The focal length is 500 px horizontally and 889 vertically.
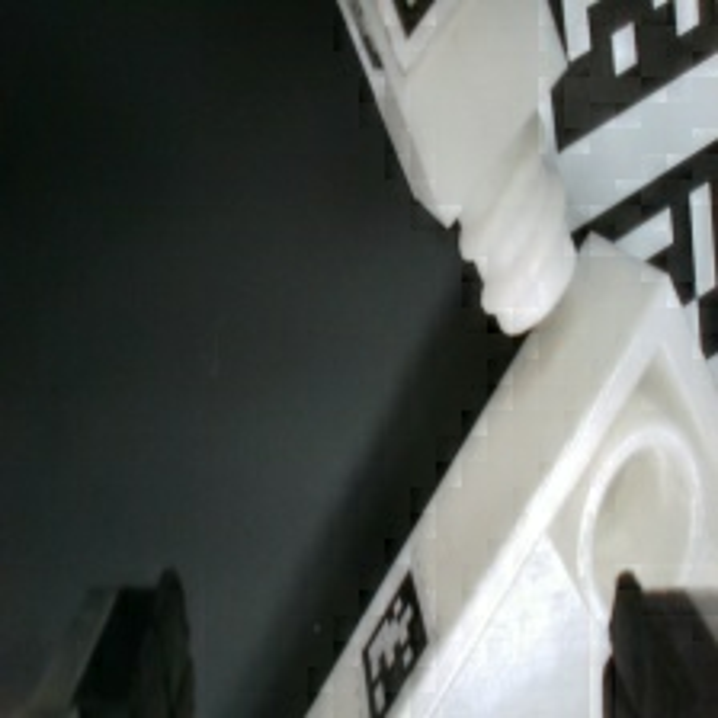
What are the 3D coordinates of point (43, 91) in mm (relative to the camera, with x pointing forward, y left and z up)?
(118, 75, 34)

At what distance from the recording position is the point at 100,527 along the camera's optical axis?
0.136m

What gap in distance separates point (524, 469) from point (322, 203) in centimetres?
6.4

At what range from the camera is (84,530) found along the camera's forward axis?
13.6cm

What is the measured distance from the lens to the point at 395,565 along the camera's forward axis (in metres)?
0.149

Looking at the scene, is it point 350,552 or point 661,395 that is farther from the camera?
point 350,552

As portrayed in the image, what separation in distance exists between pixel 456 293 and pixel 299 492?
0.177 ft

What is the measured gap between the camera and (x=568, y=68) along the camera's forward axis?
135 millimetres

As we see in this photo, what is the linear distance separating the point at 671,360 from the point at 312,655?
10.6cm

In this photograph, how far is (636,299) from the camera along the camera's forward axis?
121mm

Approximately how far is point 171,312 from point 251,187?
0.028 metres

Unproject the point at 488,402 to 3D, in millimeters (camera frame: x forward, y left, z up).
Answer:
(145, -36, -8)

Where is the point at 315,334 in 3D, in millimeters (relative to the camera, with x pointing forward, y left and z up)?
(136, 13, 3)

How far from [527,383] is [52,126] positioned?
12.3 centimetres

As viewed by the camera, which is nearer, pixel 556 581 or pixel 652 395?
pixel 652 395

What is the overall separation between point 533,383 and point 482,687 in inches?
2.43

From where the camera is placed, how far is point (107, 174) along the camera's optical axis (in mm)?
123

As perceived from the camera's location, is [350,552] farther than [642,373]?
Yes

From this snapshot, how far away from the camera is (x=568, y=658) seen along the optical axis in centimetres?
16.4

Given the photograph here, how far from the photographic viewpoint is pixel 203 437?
136 millimetres

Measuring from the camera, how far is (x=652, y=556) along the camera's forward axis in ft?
0.450
